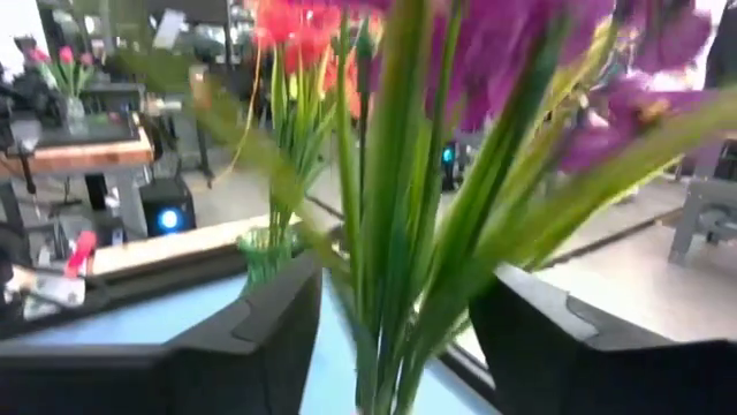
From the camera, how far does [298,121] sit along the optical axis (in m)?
0.262

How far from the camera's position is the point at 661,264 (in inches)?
89.49

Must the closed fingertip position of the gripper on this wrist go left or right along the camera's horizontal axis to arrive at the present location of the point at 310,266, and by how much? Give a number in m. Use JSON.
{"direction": "left", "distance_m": 0.024}

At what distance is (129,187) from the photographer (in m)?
1.354

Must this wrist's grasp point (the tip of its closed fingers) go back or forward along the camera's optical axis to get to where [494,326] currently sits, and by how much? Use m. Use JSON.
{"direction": "back", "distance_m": 0.022}

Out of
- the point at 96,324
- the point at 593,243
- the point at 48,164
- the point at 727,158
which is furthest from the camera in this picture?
the point at 593,243

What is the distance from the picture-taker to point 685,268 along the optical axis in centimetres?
224.5

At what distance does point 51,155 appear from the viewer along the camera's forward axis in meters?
1.134

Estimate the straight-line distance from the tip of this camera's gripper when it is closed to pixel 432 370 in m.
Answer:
0.277

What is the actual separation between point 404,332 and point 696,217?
112.06 inches

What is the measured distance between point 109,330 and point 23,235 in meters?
0.130

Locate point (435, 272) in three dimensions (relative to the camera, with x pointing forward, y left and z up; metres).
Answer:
(0.090, -0.017, -0.016)

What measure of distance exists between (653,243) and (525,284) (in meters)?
3.152

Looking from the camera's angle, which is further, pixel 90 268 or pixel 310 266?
pixel 90 268

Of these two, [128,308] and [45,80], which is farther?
[45,80]

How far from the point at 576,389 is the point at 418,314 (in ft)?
0.129

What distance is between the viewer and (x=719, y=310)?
1852 mm

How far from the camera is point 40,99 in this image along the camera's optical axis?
150.0 centimetres

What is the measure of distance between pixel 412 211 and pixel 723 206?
114.20 inches

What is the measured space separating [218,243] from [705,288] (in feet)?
8.479

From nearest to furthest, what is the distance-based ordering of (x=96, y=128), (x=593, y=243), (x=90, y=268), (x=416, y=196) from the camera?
(x=416, y=196) → (x=90, y=268) → (x=96, y=128) → (x=593, y=243)

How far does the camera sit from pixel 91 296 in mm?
413

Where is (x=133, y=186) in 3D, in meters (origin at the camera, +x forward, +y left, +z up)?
(1.360, 0.853, 0.065)

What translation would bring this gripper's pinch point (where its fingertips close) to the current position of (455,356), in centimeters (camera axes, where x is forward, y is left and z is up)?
(23.3, -7.2, -12.2)

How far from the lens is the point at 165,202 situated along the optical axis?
5.784ft

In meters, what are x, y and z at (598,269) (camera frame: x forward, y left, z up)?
(2.221, -1.391, -0.390)

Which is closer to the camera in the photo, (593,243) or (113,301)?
(113,301)
